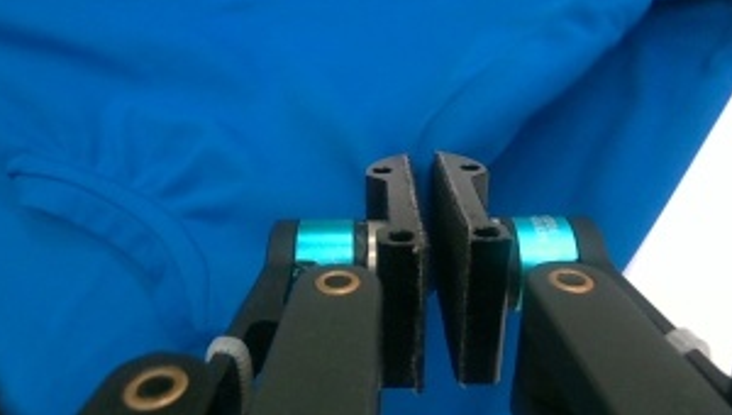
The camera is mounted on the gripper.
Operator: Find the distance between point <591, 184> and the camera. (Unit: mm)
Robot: 166 millimetres
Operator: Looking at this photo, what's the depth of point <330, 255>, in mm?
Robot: 89 millimetres
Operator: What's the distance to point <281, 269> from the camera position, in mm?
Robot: 85 millimetres
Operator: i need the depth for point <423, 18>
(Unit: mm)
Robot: 196 millimetres
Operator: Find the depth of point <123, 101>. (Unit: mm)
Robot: 223 millimetres
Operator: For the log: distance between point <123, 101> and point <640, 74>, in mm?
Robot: 199 millimetres
